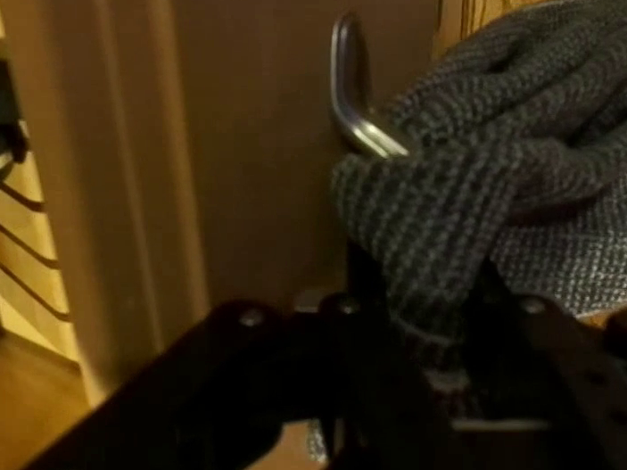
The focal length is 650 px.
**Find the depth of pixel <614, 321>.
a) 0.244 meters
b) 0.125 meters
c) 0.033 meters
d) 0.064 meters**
b)

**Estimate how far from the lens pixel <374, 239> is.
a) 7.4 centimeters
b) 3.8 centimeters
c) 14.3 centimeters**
c)

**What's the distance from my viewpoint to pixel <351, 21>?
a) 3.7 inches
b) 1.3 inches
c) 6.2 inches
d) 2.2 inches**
c)

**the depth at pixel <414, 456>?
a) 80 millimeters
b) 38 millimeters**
a)

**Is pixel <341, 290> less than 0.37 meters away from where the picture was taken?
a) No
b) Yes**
b)

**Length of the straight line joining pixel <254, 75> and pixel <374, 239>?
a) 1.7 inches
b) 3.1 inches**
a)

